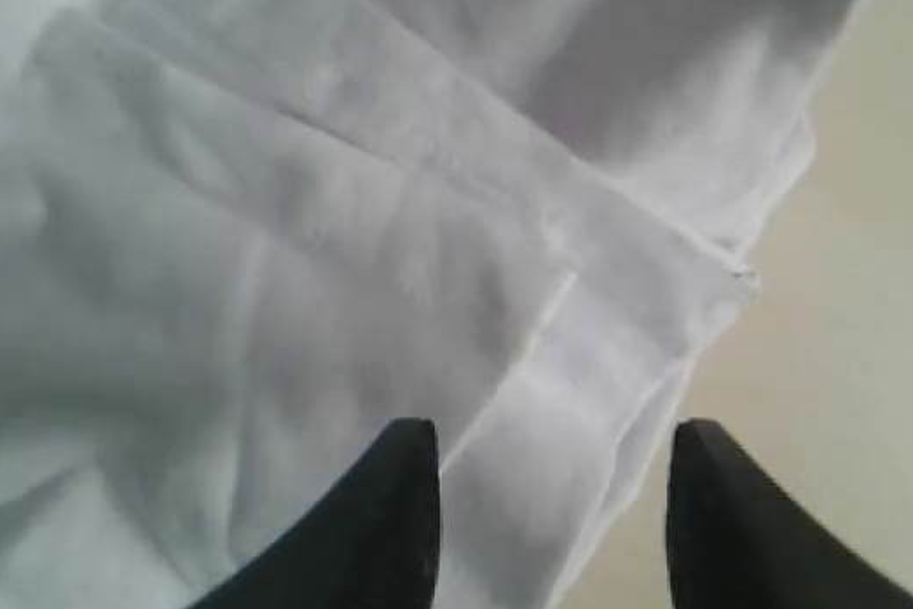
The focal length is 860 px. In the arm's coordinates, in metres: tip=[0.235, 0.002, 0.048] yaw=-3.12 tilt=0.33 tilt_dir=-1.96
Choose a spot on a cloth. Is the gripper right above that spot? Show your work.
Cloth: at (372, 142)
Spot straight below the gripper: (520, 399)
Error right in the picture ≈ -0.029 m
Error up in the picture ≈ 0.050 m
Picture right, in the arm's axes = (cos(yaw), sin(yaw)) = (cos(-3.12), sin(-3.12)) = (-1.000, -0.022)
Picture up, in the arm's axes = (-sin(yaw), cos(yaw)) = (0.022, -1.000)
Move = error right × picture right + error up × picture up = -0.029 × (-1.000, -0.022) + 0.050 × (0.022, -1.000) = (0.030, -0.049) m
Target = tip + move = (0.235, 0.002) + (0.030, -0.049) = (0.265, -0.047) m
Length of the move = √(0.030² + (-0.049)²) = 0.057 m
Lined up (within 0.02 m)? 0.057 ≥ 0.02, so no
